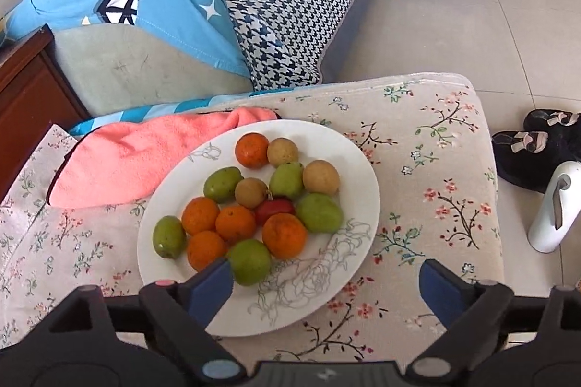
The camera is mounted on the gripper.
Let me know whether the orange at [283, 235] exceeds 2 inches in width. No.
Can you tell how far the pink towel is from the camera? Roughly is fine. 14 inches.
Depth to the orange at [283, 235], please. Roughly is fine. 9 inches.
